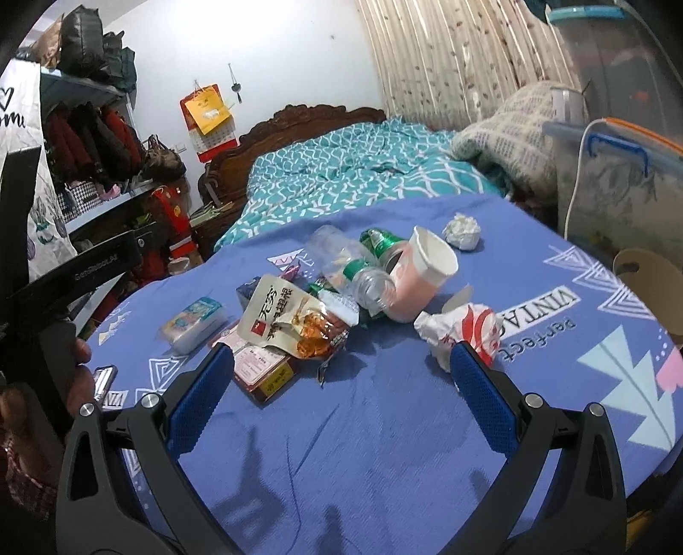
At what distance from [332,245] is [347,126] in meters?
2.131

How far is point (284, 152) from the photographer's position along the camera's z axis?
76.07 inches

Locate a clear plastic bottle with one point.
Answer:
[354,269]

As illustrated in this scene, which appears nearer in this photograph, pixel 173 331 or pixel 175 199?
pixel 173 331

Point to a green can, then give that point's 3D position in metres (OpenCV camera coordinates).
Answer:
[380,241], at (0.046, -0.039, 0.305)

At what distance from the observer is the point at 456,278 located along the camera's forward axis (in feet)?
1.066

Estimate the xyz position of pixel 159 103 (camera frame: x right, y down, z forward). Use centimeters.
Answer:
(-162.0, -152.1, 154.9)

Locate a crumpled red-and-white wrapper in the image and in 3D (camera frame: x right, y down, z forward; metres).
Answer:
[463, 331], at (0.091, 0.042, 0.178)

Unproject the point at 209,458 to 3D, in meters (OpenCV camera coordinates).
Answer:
(-0.122, 0.170, 0.176)

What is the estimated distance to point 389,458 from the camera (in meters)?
0.158

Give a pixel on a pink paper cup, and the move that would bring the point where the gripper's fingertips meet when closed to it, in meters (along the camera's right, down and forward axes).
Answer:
(421,273), offset (0.069, -0.037, 0.095)

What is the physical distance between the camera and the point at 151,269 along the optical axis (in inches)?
62.69

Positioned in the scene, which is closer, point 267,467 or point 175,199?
point 267,467

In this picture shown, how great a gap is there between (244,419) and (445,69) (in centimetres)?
192.2

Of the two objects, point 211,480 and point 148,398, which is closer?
point 148,398

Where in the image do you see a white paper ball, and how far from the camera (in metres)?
[462, 230], 0.376 metres

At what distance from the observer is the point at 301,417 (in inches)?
8.15

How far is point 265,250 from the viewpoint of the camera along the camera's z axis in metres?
0.603

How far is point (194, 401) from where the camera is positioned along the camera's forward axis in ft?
0.236

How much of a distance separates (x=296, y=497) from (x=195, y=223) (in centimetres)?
206.6

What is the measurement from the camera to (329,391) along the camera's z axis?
0.744ft

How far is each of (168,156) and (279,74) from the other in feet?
3.846
